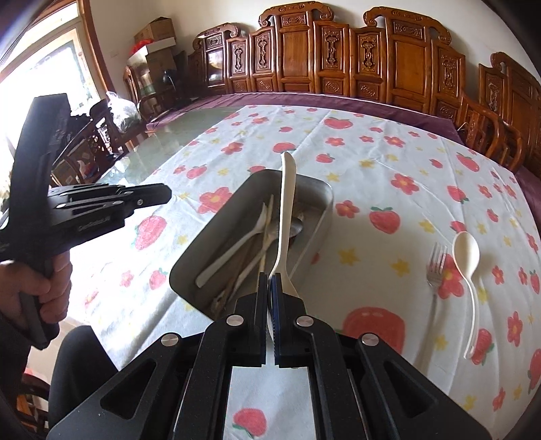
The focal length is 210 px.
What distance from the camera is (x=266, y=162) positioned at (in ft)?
1.336

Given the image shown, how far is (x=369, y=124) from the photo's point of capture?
474 millimetres

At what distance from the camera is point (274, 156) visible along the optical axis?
41.7 centimetres

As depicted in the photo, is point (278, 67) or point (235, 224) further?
point (278, 67)

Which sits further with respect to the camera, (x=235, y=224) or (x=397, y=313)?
(x=235, y=224)

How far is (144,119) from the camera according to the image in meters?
1.308

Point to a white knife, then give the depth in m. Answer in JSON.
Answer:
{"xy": [286, 217], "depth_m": 0.160}

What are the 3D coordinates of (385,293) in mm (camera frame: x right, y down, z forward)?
(136, 75, 207)

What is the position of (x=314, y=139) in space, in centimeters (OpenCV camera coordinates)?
(10.6, -20.7, 44.5)

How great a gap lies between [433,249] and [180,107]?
1812 millimetres

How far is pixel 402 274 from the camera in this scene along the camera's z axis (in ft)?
0.708

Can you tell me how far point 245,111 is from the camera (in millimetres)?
654

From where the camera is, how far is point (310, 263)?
24.5 cm

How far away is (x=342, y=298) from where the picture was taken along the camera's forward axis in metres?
0.216

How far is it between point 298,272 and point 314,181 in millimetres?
129

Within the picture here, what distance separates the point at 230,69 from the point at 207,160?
1346mm

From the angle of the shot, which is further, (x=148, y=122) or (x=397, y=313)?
(x=148, y=122)

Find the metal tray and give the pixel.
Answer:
(314, 230)

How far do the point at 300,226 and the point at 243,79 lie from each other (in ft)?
4.922
